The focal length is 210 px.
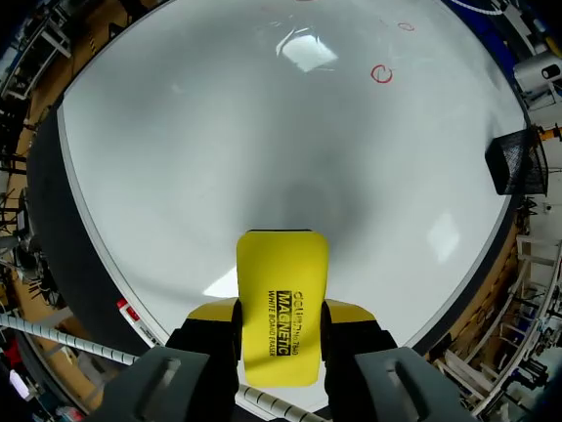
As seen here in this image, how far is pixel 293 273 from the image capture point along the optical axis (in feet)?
0.334

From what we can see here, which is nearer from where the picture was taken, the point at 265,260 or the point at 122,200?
the point at 265,260

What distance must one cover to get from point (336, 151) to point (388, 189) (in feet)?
0.190

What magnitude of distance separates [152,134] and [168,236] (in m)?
0.097

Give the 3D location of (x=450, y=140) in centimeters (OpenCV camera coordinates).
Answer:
(20.0, -8.4, 17.2)

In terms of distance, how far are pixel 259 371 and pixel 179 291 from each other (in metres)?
0.101

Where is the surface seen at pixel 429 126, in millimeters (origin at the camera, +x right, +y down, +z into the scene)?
(164, -94, 170)

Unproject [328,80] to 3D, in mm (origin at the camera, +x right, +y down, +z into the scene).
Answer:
(45, -124, 164)

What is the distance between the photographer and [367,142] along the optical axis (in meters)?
0.165

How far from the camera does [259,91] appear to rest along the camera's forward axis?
161 millimetres

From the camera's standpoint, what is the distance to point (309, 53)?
16.3 centimetres

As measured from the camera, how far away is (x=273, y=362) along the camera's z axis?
0.097 metres

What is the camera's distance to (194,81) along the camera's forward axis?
158mm

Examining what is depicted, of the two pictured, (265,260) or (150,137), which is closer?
(265,260)

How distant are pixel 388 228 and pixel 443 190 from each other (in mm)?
86

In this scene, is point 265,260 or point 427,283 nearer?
point 265,260

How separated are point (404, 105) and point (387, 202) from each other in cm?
10.9

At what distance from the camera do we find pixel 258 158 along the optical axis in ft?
0.527

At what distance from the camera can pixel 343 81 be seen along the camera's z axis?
16.4 cm

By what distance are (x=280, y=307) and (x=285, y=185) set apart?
94 millimetres

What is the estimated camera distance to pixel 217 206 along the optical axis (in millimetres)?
159
